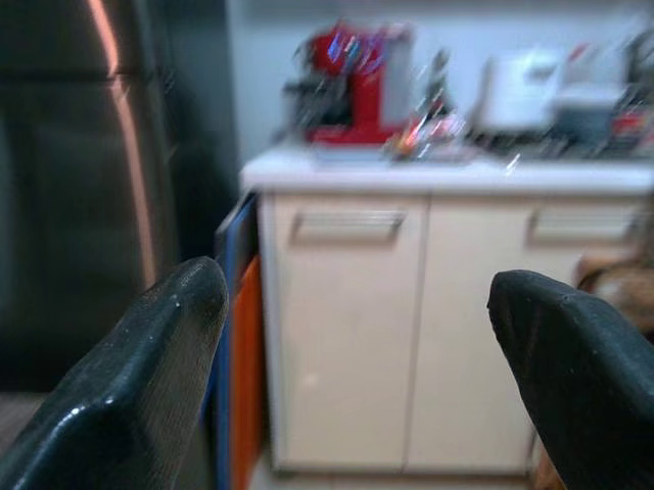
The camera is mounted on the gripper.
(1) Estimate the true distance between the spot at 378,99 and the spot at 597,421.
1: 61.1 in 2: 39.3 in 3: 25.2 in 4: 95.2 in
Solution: 2
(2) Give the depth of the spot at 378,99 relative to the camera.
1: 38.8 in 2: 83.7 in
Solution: 1
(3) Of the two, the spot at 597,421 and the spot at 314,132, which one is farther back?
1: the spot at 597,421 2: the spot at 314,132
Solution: 2
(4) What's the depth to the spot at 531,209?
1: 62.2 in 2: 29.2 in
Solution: 2
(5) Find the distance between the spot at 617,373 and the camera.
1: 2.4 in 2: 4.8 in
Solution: 1
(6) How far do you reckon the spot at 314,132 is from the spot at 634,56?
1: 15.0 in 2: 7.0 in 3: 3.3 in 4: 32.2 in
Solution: 4
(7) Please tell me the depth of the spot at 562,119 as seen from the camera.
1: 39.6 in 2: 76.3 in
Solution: 1
